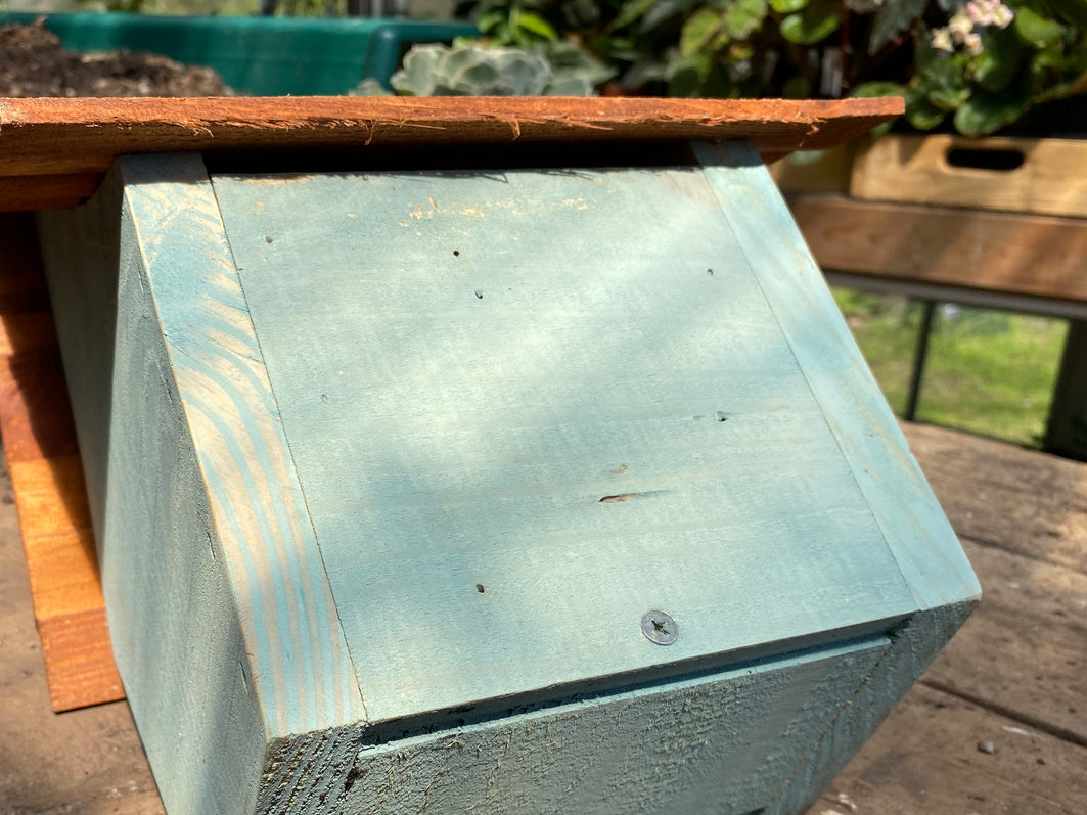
i need the depth for the green plastic tray at [177, 39]
A) 179.2cm B) 101.8cm
Answer: B
i need the depth for the succulent plant at [497, 70]
A) 8.0cm B) 37.9cm C) 17.4cm D) 82.4cm
Answer: D
i need the depth for the surface at [954, 63]
A) 55.1cm B) 27.5cm C) 77.9cm D) 38.9cm
Answer: C
i need the depth for the surface at [849, 48]
A) 42.3cm B) 84.0cm C) 21.3cm
Answer: B
